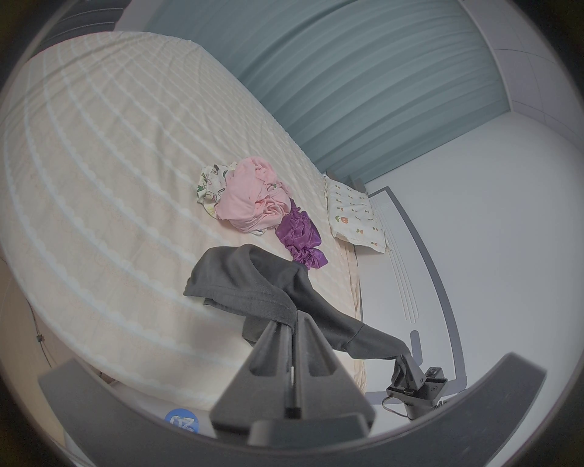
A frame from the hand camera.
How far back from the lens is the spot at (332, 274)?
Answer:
70.0 cm.
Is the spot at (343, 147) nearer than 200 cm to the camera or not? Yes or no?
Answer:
Yes.
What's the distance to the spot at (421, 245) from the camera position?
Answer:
75.0 cm.
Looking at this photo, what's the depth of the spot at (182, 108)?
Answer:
36.9 cm.
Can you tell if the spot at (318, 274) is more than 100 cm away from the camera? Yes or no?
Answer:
No.
